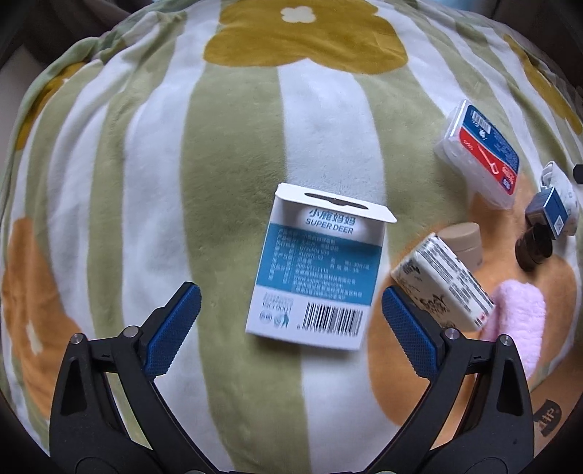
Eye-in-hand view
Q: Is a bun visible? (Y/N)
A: N
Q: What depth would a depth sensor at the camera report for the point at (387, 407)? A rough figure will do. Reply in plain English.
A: The camera sees the point at (387, 407) at a depth of 10 cm.
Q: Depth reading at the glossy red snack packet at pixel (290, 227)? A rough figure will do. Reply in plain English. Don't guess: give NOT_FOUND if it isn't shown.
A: NOT_FOUND
